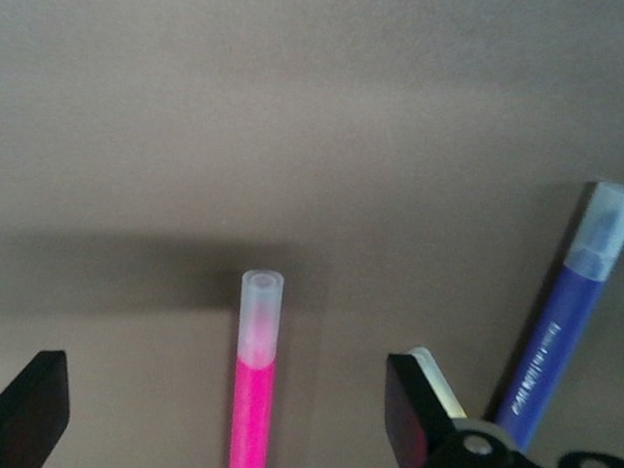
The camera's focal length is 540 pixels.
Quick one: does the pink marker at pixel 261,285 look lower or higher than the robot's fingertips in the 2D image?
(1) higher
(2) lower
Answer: 1
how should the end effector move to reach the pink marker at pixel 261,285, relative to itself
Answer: Right 10 mm, up 19 mm, forward 45 mm.
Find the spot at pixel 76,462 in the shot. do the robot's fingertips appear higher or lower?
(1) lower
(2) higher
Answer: 2
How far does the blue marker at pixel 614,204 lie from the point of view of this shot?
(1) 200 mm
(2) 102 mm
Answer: 1
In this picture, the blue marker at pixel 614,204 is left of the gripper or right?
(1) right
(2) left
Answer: 1
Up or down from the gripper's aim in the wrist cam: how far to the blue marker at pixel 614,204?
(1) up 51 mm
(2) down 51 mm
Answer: 1
